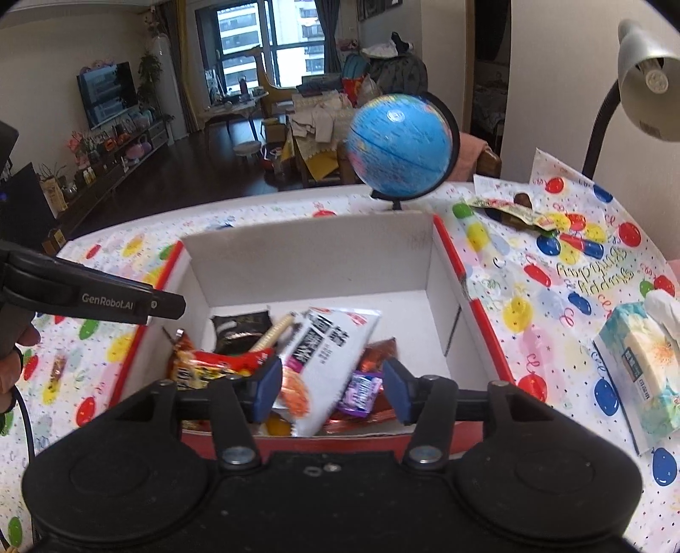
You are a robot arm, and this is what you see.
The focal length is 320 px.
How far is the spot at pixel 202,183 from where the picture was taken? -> I'd estimate 2.5 metres.
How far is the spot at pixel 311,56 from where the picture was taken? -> I'd estimate 3.7 metres.
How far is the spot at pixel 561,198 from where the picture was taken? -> I'd estimate 0.5 metres.
